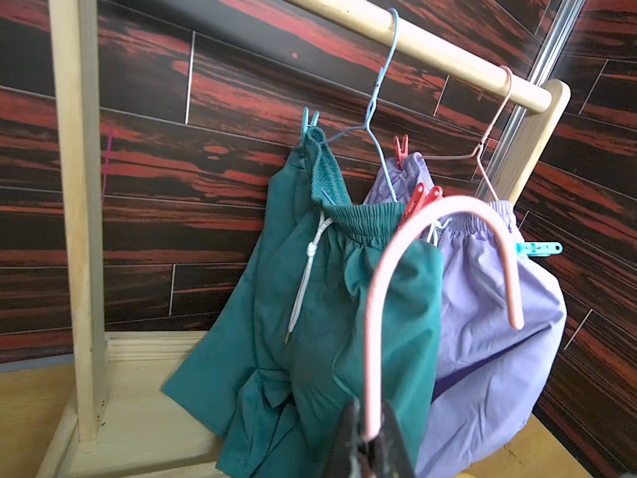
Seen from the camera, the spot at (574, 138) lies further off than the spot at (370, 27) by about 33 cm.
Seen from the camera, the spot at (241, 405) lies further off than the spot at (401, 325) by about 21 cm.
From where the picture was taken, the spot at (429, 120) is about 64 cm away.
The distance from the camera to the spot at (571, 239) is 64 cm.
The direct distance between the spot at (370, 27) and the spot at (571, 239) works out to 64 cm.
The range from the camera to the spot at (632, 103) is 54 cm.
